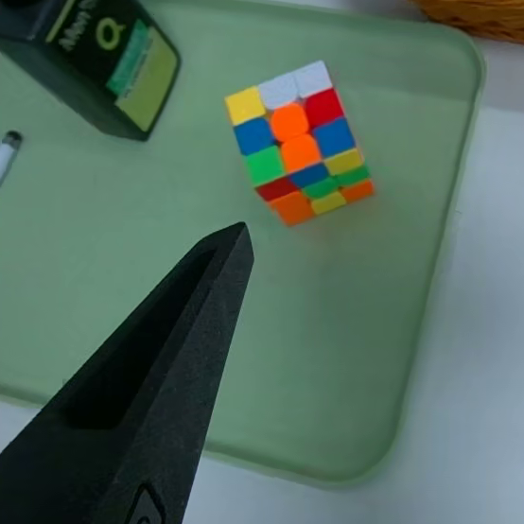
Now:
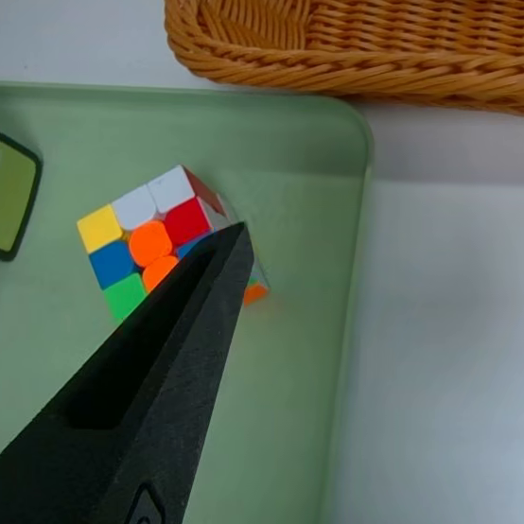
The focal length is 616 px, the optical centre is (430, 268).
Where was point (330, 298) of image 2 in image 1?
[430, 204]
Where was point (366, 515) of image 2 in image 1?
[443, 396]
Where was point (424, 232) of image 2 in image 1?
[521, 156]
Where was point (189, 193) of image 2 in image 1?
[328, 84]
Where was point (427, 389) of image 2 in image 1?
[510, 292]
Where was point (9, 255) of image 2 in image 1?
[145, 136]
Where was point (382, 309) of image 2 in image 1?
[476, 219]
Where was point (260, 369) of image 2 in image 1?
[360, 258]
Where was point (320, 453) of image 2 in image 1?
[406, 337]
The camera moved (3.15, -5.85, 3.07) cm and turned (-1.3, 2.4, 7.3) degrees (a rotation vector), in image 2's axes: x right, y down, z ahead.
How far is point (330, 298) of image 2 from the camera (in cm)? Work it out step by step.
In image 1: (430, 204)
Lens distortion: small
With the camera's turn undone = (430, 204) rotated by (1.3, -2.4, -7.3) degrees = (395, 192)
Parallax in y = 192 - 298 = -106 px
Pixels from centre = 192 - 268 = -76 px
Depth = (focal length · move down - pixels from centre · move ahead) / parallax = (616 · (-5.85) - (-76) · 3.07) / (-106) = (-3603.6 - (-233.32)) / (-106) = -3370.28 / (-106) = 31.8 cm
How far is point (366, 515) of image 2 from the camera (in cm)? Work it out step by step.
In image 1: (443, 396)
Lens distortion: small
With the camera's turn undone = (443, 396) rotated by (1.3, -2.4, -7.3) degrees = (432, 380)
Parallax in y = 380 - 515 = -135 px
Pixels from centre = 380 - 268 = 112 px
Depth = (focal length · move down - pixels from centre · move ahead) / parallax = (616 · (-5.85) - 112 · 3.07) / (-135) = (-3603.6 - 343.84) / (-135) = -3947.44 / (-135) = 29.2 cm
